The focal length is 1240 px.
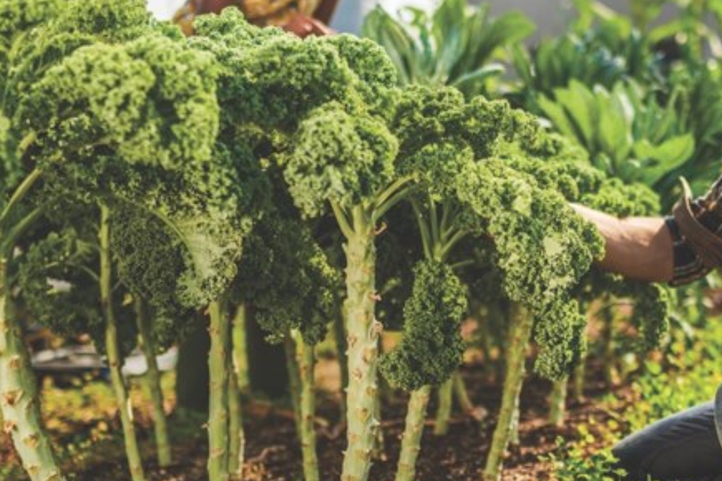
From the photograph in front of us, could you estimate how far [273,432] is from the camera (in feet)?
12.1

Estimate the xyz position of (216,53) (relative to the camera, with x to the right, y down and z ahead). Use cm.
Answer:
(-25, -32, 220)

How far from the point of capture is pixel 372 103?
2242mm

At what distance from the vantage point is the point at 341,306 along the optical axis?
3.03 m

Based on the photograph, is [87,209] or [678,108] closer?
[87,209]

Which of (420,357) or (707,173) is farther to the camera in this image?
(707,173)

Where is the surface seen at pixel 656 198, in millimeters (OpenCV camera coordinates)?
(771, -111, 3188)

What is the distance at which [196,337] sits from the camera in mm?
4184

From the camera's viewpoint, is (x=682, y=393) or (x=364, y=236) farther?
(x=682, y=393)

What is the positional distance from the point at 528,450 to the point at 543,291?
4.03 ft

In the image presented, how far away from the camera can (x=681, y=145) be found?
11.9 ft

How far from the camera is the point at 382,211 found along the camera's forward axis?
2.30 m

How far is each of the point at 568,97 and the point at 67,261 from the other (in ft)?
5.28

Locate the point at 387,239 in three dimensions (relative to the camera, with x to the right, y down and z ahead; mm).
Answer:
(60, -1, 2737)

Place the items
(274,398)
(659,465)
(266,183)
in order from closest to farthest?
1. (266,183)
2. (659,465)
3. (274,398)

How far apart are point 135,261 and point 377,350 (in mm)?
486

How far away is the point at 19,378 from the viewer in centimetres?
211

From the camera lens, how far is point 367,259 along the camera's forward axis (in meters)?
2.28

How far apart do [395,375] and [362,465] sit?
0.19 metres

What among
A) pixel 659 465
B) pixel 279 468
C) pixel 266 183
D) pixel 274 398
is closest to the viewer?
pixel 266 183

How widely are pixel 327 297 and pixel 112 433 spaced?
4.98 feet

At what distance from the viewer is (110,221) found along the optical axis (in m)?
2.49

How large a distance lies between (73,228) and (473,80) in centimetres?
141
